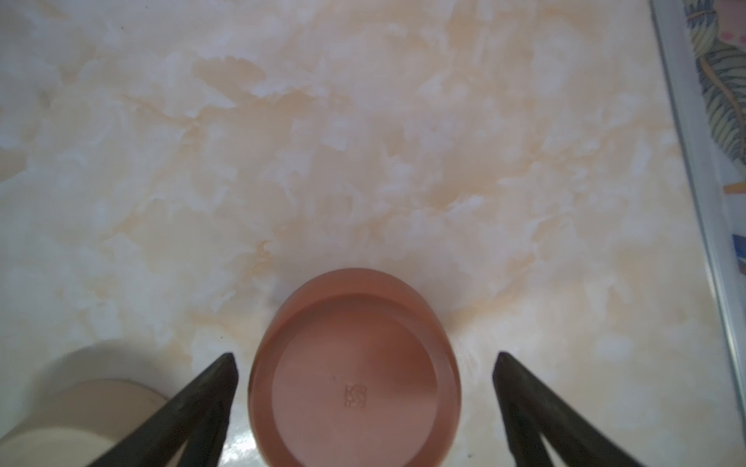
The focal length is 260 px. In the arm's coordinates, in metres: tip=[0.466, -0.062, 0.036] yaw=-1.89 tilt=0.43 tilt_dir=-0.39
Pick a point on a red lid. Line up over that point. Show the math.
Red lid: pixel (356, 388)
Going straight down, the gripper lands at: (365, 369)
Error right in the picture ≈ -0.004 m
Error up in the picture ≈ -0.008 m
Picture right, in the arm's axes = (cos(yaw), sin(yaw)) = (cos(-1.89), sin(-1.89)) = (-0.314, -0.949)
Picture up, in the arm's axes = (-sin(yaw), cos(yaw)) = (0.949, -0.314)
Move = error right × picture right + error up × picture up = -0.004 × (-0.314, -0.949) + (-0.008) × (0.949, -0.314) = (-0.006, 0.006) m
New position = tip + move = (0.466, -0.062) + (-0.006, 0.006) = (0.460, -0.056) m
Distance to move = √((-0.006)² + 0.006²) = 0.008 m
Lined up before the move (within 0.02 m)? 0.008 < 0.02, so yes
